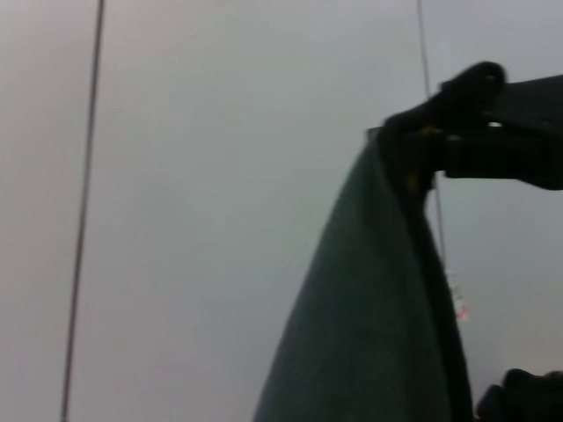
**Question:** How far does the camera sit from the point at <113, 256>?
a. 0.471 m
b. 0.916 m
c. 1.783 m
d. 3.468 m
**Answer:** a

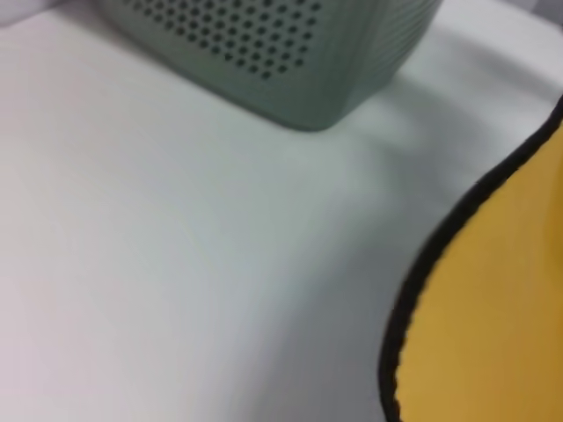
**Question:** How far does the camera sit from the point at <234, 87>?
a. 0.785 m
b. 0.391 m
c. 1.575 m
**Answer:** b

